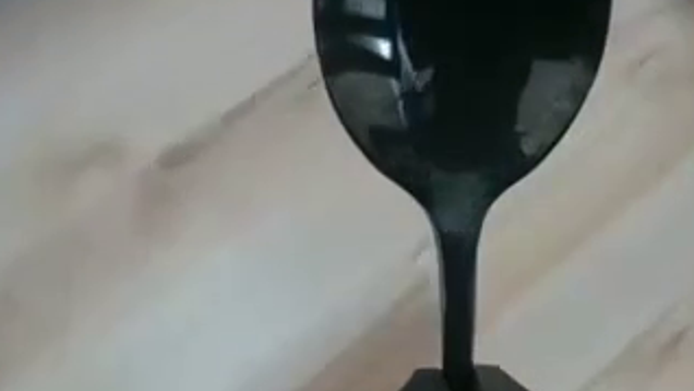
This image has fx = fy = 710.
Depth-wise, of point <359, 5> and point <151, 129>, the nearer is point <359, 5>.
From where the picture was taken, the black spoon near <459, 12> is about 9.9 cm away.
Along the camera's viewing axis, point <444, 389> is 9.3 cm out.
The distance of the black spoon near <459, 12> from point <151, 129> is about 21.0 cm.
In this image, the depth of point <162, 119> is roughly 29.0 cm.
